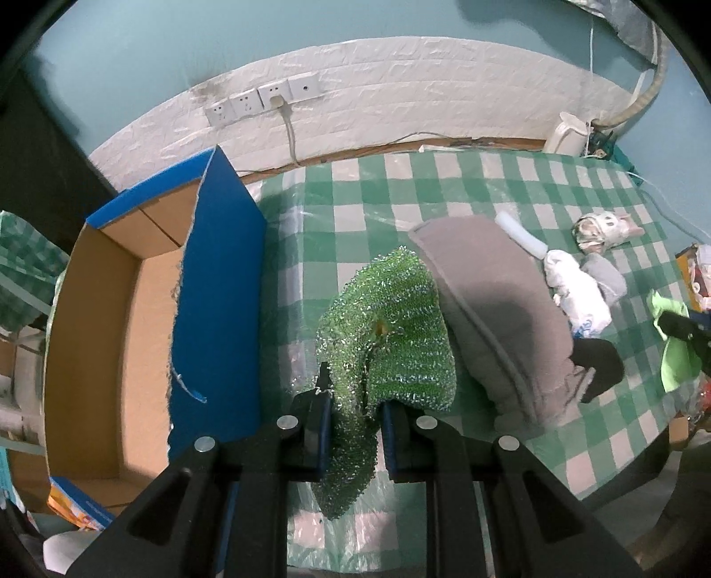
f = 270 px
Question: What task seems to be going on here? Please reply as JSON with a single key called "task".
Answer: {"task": "handling a glittery green cloth on the table, possibly to put it in the open box"}

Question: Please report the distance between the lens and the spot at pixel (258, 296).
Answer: around 240 millimetres

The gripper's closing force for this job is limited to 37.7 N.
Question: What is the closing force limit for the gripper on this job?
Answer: 37.7 N

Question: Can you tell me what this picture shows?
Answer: A wide-angle view of a cloth-covered table against a wall, with a cardboard box on the left, various soft items on the right and robot grippers reaching in.

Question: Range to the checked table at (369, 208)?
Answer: around 268 millimetres

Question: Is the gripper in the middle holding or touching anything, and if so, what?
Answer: A glittery green cloth

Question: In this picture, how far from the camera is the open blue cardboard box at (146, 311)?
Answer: around 267 millimetres

